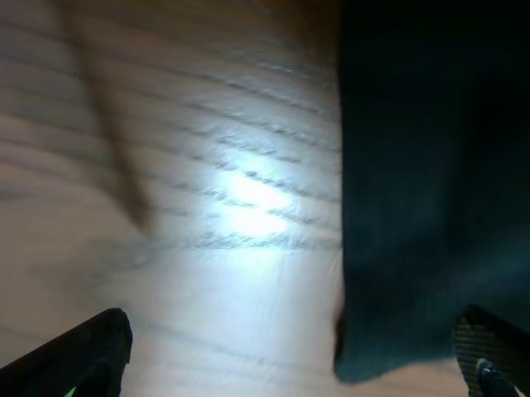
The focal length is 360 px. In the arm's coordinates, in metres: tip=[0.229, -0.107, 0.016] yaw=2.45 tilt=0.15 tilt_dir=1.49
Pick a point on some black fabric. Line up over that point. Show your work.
Black fabric: at (490, 84)
Where the gripper would land: (283, 256)
Error right in the image: about 0.052 m
Error up in the image: about 0.056 m
Image right, in the arm's axes = (cos(yaw), sin(yaw)) = (cos(2.45), sin(2.45)) = (-0.770, 0.638)
Image up, in the arm's axes = (-sin(yaw), cos(yaw)) = (-0.638, -0.770)
Move = error right * image right + error up * image up = 0.052 * (-0.770, 0.638) + 0.056 * (-0.638, -0.770) = (-0.076, -0.010) m
Goal = tip + move = (0.229, -0.107) + (-0.076, -0.010) = (0.153, -0.117) m
Length of the move = sqrt((-0.076)^2 + (-0.010)^2) = 0.077 m
Lined up before the move (within 0.02 m)? 0.077 >= 0.02, so no
